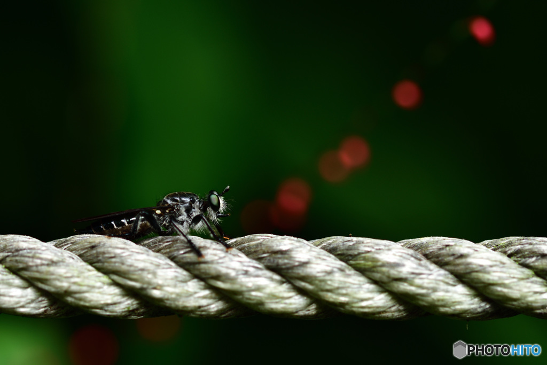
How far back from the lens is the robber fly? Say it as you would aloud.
eight centimetres

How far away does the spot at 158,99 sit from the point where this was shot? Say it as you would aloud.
ten centimetres

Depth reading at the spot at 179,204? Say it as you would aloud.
eight centimetres

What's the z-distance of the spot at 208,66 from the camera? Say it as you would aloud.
ten centimetres

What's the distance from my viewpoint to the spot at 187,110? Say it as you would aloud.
ten centimetres

